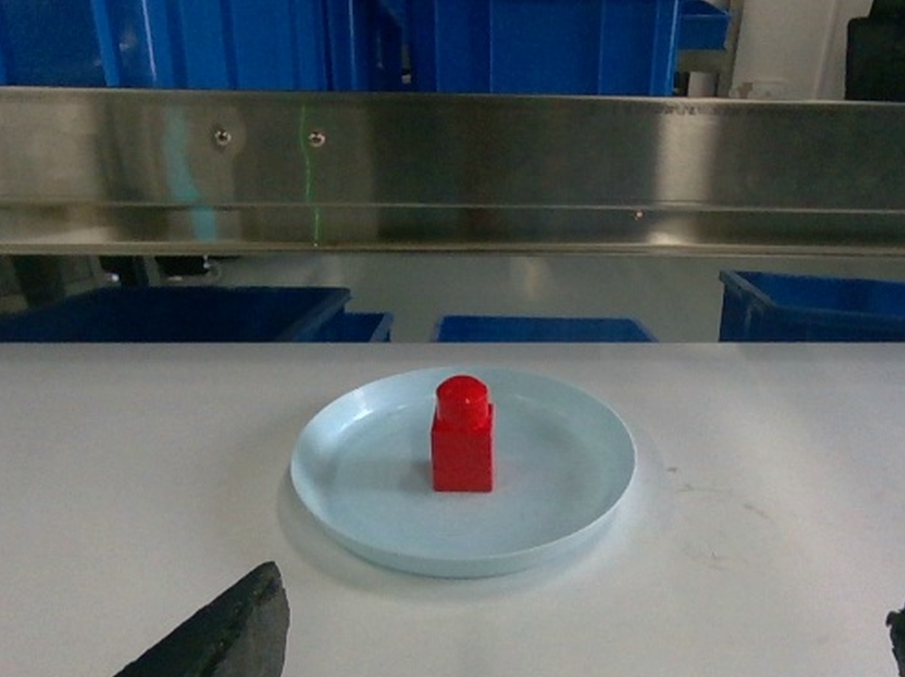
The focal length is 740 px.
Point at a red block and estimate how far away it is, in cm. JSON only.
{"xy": [463, 435], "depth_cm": 37.1}
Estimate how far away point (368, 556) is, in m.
0.34
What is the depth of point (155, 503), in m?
0.38
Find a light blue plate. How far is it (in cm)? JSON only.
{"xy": [560, 501], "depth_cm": 38.7}
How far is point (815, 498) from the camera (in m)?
0.40
